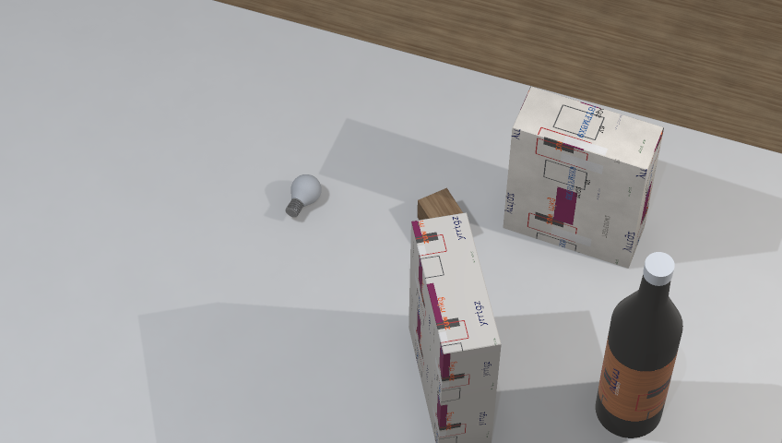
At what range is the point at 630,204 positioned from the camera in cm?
225.7

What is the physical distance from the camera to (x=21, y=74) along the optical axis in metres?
2.521

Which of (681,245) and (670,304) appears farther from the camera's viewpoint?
(681,245)

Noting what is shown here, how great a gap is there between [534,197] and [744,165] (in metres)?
0.301

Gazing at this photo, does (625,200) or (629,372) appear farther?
(625,200)

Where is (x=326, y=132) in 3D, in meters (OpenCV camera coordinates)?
(-0.080, -0.111, 2.472)

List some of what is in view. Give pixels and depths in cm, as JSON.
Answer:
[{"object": "bottle", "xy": [640, 353], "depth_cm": 208.2}, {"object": "bulb", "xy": [302, 194], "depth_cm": 238.3}]

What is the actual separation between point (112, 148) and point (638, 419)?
0.737 meters

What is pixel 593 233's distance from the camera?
233.0 cm

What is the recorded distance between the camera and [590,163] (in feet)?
7.298

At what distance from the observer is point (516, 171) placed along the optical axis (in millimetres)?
2289

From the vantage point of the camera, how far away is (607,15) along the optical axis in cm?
374.3

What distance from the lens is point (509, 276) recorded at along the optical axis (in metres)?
2.355

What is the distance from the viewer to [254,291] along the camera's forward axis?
92.19 inches

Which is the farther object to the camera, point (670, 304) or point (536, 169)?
point (536, 169)

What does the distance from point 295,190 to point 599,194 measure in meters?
0.373

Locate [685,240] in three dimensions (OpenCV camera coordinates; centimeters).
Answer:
(35.3, 2.3, 238.5)

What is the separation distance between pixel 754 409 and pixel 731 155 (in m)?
0.355
